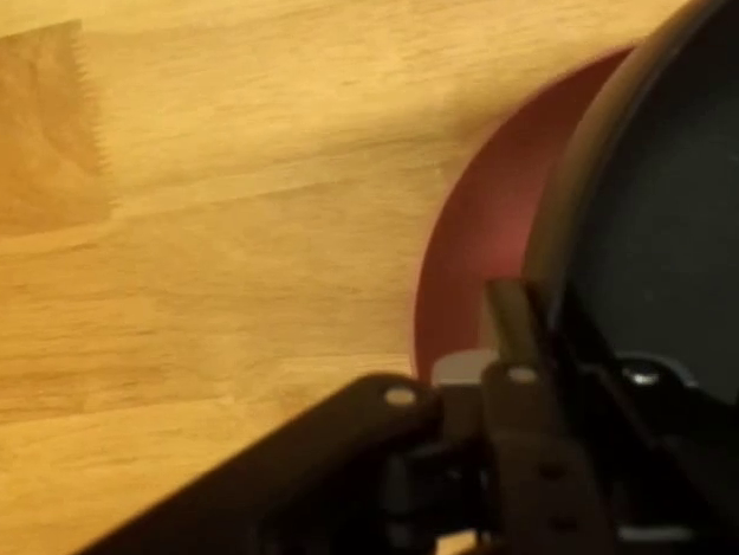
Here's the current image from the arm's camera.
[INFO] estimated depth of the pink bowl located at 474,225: 263 millimeters.
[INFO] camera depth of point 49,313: 355 millimeters.
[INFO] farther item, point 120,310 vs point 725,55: Point 120,310.
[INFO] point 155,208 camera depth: 336 millimeters.
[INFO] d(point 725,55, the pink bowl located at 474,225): 98 millimeters.
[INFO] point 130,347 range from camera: 351 millimeters.
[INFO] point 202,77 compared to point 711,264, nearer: Point 711,264.
